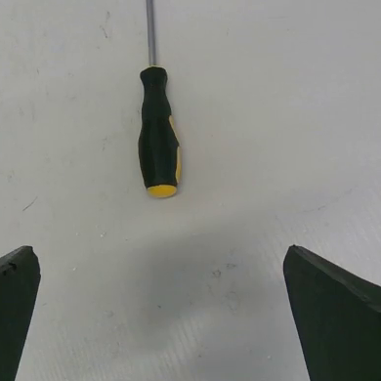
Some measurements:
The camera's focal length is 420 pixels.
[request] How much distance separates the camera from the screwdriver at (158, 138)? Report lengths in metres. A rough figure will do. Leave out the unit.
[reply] 0.25
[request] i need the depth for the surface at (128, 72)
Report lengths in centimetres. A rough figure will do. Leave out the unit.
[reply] 29
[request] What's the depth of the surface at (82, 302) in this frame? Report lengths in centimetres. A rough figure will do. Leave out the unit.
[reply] 26
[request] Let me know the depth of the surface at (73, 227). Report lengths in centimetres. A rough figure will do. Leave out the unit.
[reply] 27
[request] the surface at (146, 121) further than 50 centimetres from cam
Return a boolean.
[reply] false
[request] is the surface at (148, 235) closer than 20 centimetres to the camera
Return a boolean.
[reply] false
